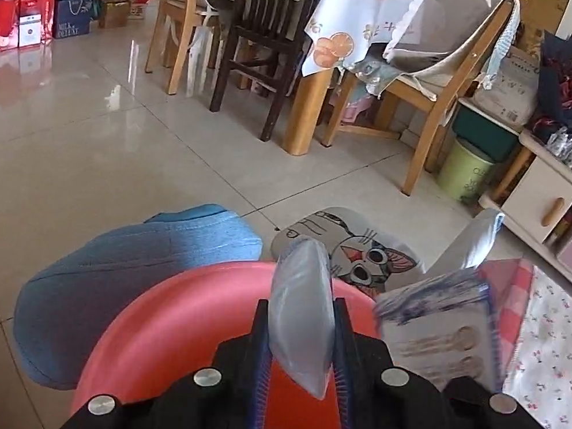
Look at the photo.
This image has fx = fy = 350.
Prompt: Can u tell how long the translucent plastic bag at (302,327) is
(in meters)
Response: Somewhere around 0.048 m.

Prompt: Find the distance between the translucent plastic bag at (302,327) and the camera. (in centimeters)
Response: Maybe 9.9 cm.

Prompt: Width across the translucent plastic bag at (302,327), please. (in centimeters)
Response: 1.9 cm, roughly.

